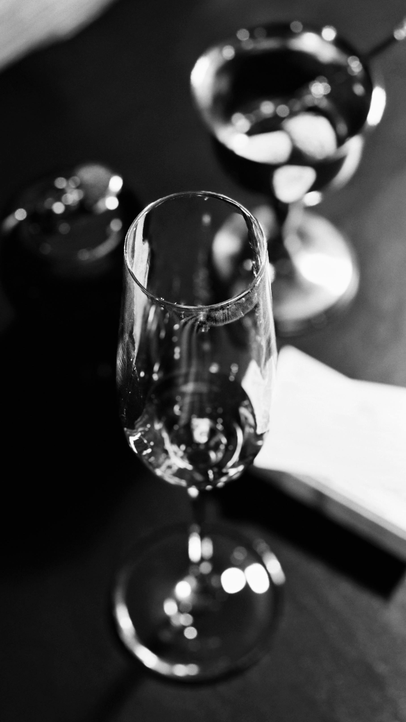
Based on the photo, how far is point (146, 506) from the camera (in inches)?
21.0

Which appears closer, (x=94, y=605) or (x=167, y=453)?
(x=167, y=453)

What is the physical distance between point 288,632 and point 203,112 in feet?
1.08

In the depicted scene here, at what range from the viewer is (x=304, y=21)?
71cm

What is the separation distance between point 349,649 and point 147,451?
0.18 metres

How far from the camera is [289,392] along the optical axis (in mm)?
537

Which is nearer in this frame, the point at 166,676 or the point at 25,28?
the point at 166,676

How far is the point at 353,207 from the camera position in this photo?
2.08ft

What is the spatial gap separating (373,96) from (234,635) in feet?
1.15

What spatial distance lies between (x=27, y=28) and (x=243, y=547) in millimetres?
634

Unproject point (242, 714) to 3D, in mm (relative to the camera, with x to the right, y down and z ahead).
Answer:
(22, 199, 463)

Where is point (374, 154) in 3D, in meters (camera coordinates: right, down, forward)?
(0.14, -0.16, 0.66)

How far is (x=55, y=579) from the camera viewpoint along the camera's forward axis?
508mm

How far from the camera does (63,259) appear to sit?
51 centimetres

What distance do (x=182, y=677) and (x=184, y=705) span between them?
0.02 meters

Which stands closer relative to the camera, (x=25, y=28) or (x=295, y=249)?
(x=295, y=249)

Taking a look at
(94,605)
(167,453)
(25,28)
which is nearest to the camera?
(167,453)

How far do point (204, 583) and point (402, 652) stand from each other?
0.43 feet

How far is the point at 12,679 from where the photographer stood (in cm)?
48

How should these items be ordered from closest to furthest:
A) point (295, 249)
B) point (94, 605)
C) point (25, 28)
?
point (94, 605), point (295, 249), point (25, 28)

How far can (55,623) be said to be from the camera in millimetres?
493

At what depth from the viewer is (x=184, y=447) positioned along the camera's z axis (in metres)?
0.44

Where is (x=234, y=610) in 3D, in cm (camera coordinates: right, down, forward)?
(2, 16, 53)
